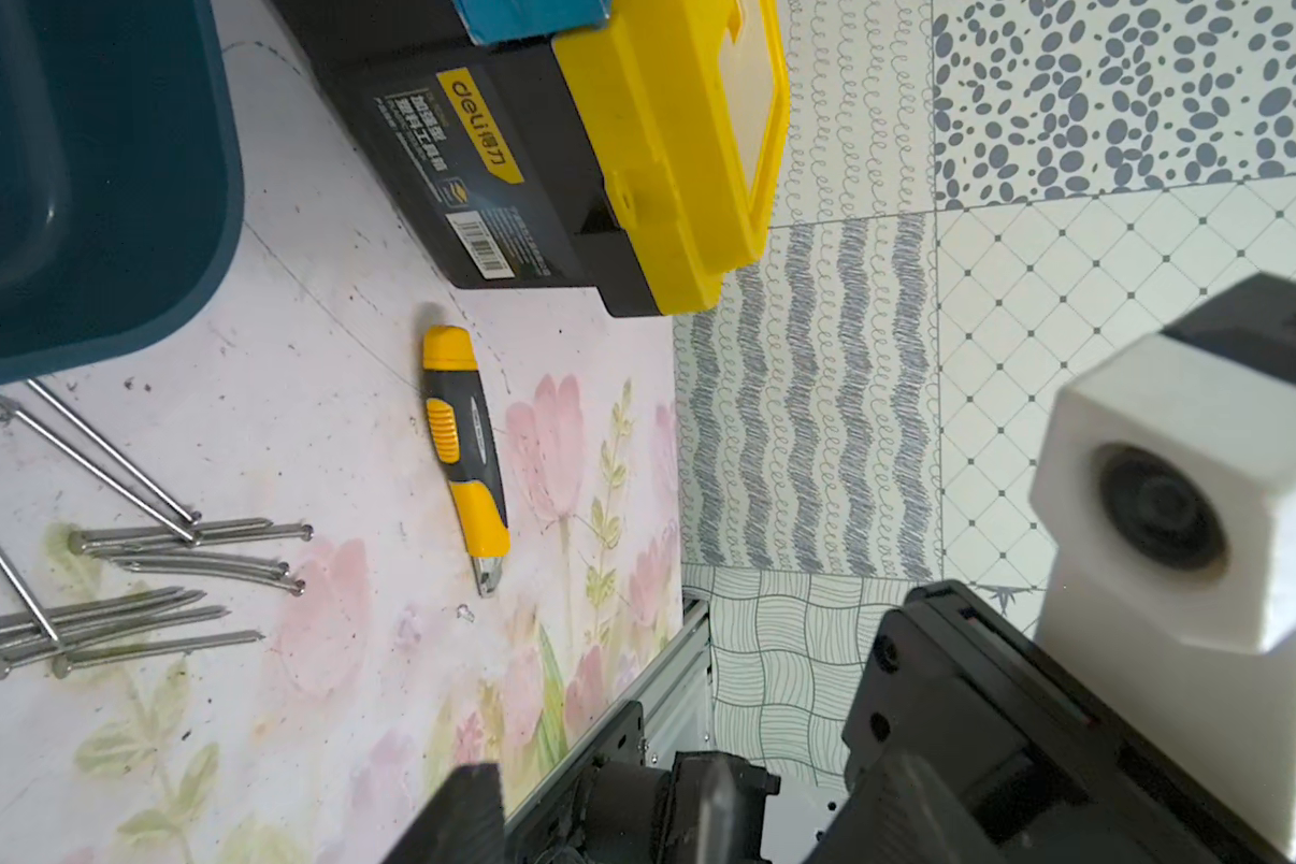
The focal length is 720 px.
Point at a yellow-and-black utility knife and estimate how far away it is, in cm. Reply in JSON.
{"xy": [455, 399], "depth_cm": 38.6}
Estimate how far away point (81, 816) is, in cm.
23.5
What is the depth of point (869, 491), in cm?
76.8
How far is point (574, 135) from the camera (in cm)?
30.3
